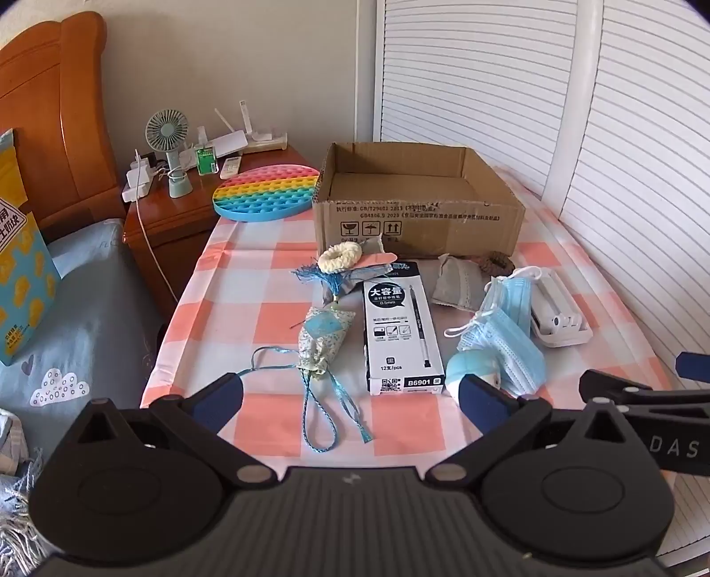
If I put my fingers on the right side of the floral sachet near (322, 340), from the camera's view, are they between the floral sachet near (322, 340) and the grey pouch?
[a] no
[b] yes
b

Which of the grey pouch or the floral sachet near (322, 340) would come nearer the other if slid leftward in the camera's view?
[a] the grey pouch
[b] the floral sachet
a

